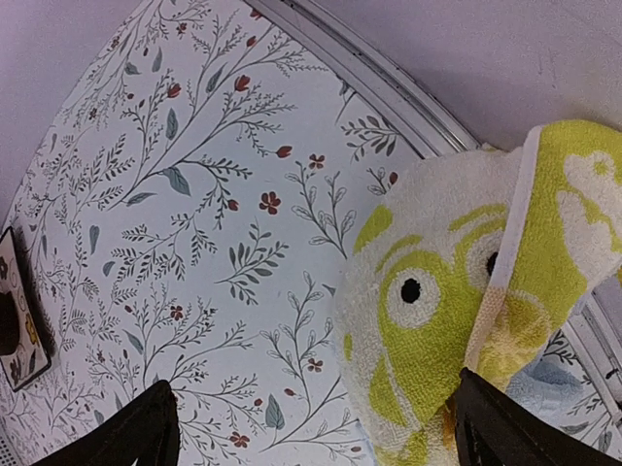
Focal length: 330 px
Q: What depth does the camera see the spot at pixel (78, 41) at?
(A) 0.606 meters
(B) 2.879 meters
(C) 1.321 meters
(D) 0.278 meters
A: D
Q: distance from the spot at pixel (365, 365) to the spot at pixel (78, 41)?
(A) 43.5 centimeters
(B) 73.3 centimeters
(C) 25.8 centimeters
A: A
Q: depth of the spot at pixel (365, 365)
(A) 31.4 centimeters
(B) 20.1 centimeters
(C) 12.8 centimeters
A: C
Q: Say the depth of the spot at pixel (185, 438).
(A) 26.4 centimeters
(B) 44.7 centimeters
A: A
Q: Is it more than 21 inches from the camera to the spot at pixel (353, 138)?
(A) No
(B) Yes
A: A
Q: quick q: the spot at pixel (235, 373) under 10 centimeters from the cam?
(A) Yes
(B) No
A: B
